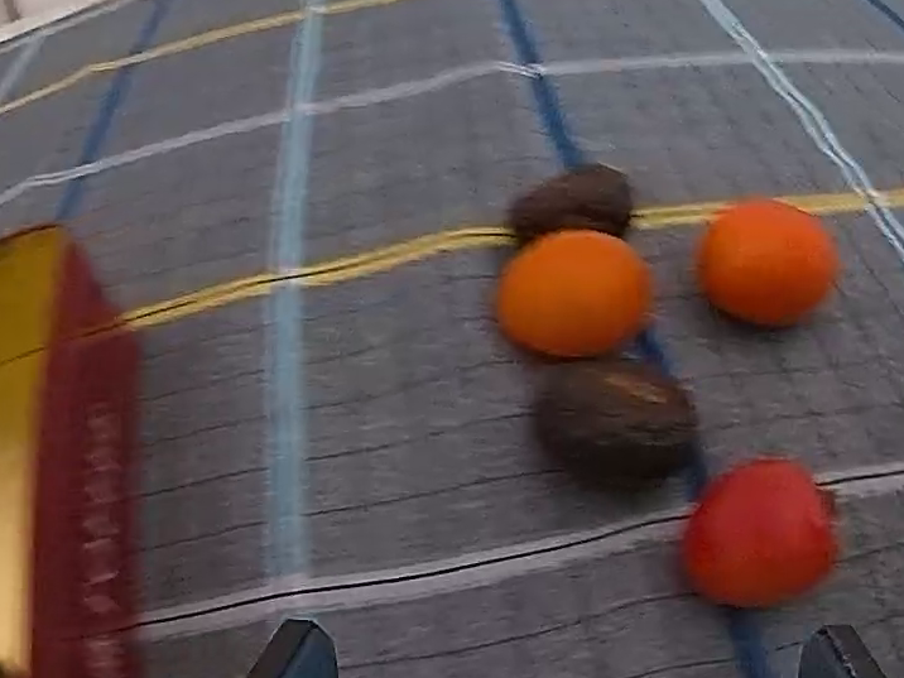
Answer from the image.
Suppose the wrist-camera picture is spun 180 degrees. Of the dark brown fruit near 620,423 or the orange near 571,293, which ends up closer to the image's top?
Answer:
the dark brown fruit
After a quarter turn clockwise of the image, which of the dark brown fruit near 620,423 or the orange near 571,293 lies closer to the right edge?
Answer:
the orange
